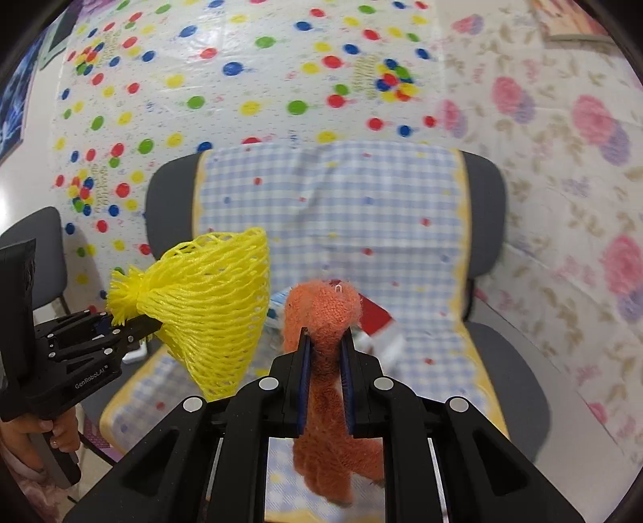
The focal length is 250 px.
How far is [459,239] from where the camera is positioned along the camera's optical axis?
1.443 feet

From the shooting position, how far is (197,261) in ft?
0.521

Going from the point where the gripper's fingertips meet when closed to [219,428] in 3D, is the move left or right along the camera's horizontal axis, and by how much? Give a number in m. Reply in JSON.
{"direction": "left", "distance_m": 0.031}

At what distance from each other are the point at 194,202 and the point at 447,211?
529 millimetres

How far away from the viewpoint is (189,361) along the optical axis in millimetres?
177

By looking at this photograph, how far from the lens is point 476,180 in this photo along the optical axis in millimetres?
413

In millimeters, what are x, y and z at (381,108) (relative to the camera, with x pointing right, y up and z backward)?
(162, 473, -575)

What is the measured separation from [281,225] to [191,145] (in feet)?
1.213

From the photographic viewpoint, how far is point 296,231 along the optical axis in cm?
46.1

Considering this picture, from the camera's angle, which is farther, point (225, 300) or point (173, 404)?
point (173, 404)

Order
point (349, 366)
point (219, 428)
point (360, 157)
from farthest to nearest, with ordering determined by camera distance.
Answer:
point (360, 157) → point (349, 366) → point (219, 428)

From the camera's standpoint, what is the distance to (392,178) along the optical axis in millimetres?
441

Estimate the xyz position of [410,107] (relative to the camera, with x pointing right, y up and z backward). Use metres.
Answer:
(0.260, 0.499, -0.585)

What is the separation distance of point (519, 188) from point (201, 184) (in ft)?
2.409

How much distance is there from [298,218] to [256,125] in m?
0.318

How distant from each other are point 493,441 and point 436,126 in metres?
0.834

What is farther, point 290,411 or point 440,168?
point 440,168

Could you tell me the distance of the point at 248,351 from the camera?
0.634ft

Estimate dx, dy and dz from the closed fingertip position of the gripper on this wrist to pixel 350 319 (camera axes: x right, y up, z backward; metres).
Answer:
(0.010, 0.017, 0.021)

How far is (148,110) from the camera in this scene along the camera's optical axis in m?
0.432

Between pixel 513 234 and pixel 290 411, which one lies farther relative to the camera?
pixel 513 234

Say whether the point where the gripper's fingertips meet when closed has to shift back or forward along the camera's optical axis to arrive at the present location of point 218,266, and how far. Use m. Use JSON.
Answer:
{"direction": "forward", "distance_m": 0.034}

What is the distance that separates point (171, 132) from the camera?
0.485 meters

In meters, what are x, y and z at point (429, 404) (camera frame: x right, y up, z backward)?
(0.032, -0.040, -0.063)

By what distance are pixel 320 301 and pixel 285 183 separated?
380 millimetres

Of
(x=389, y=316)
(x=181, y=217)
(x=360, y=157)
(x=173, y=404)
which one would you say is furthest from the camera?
(x=181, y=217)

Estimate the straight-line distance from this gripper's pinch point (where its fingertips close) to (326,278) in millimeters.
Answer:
373
